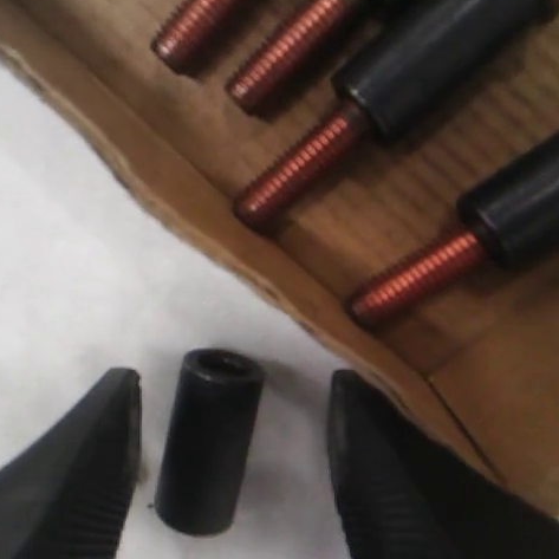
The black sleeve measures 0.7 inches across.
The estimate for the length of the black sleeve is 1.5 inches.
The cardboard box lies at roughly 4.2 inches from the camera.
